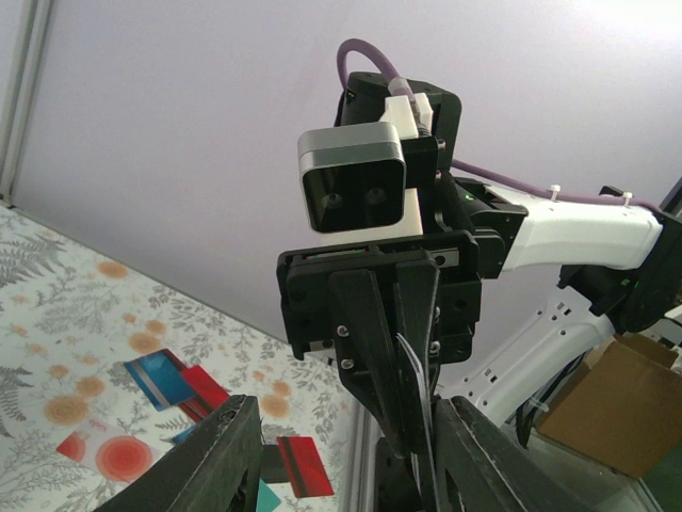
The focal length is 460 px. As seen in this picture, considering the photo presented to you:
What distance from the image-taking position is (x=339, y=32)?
0.675m

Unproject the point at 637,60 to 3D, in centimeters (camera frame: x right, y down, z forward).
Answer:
(41.8, -27.5, 64.1)

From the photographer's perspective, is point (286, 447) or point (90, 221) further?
point (90, 221)

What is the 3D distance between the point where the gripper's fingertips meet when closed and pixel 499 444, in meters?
0.034

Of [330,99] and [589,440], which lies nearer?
[330,99]

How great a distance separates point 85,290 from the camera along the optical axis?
2.152ft

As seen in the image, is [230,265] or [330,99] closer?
[330,99]

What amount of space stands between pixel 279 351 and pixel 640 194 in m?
0.614

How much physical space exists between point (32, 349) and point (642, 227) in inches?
25.52

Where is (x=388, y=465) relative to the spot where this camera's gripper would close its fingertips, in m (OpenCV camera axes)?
(0.059, 0.235, 0.497)

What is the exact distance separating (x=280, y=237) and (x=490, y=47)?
1.428ft

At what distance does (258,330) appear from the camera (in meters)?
0.768

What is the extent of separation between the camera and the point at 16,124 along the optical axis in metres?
0.752

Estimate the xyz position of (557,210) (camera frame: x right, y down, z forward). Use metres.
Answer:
(0.173, -0.036, 0.366)

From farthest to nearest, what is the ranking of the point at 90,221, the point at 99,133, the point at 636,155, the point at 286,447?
the point at 90,221
the point at 99,133
the point at 636,155
the point at 286,447

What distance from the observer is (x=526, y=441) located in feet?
2.648

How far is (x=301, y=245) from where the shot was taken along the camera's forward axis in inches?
31.10

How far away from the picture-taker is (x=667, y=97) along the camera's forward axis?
0.653 meters

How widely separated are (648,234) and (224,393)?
512 mm

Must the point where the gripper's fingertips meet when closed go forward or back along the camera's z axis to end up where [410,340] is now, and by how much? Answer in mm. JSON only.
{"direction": "forward", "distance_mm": 92}

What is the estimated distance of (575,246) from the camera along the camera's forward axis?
38.2 centimetres

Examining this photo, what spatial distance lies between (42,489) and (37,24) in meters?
0.662

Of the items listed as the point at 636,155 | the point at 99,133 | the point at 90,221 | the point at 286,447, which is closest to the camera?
the point at 286,447

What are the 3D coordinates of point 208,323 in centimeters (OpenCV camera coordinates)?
(-20.7, 10.6, 72.0)

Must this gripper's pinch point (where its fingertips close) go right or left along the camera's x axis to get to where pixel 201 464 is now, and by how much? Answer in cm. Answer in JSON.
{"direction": "left", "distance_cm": 2.2}

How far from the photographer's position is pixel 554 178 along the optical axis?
0.712 metres

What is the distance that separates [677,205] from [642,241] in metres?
0.381
